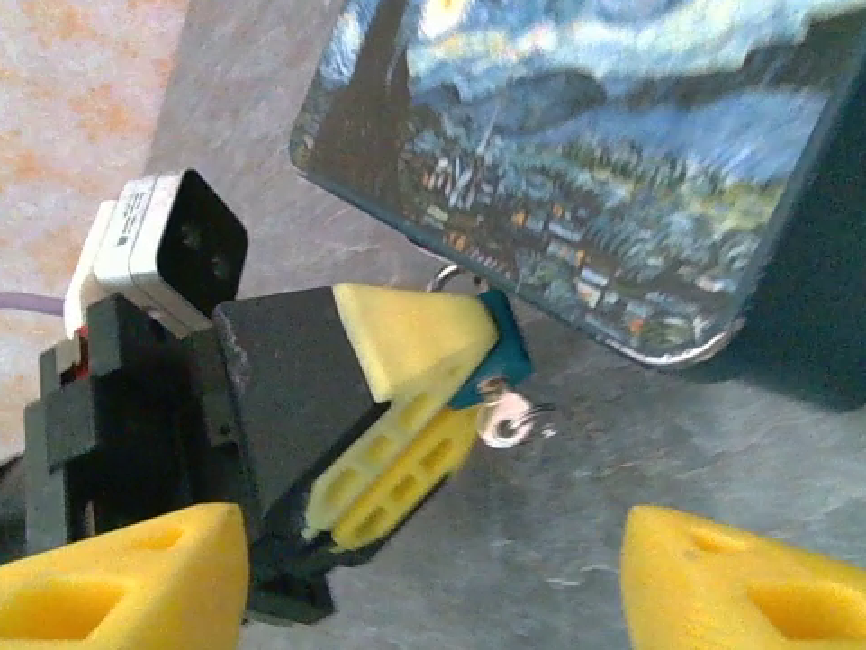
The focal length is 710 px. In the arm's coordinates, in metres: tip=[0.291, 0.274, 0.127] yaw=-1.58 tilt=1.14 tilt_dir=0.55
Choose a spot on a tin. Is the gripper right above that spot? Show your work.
Tin: at (643, 63)
Spot straight below the gripper: (602, 547)
Error right in the picture ≈ 0.022 m
Error up in the picture ≈ 0.084 m
Picture right, in the arm's axes = (cos(yaw), sin(yaw)) = (cos(-1.58), sin(-1.58)) = (-0.009, -1.000)
Picture up, in the arm's axes = (-sin(yaw), cos(yaw)) = (1.000, -0.009)
Move = error right · picture right + error up · picture up = 0.022 · (-0.009, -1.000) + 0.084 · (1.000, -0.009) = (0.084, -0.023) m
New position = tip + move = (0.291, 0.274) + (0.084, -0.023) = (0.375, 0.251) m
Length of the move = √(0.084² + (-0.023)²) = 0.087 m
Lined up (within 0.02 m)? 0.087 ≥ 0.02, so no
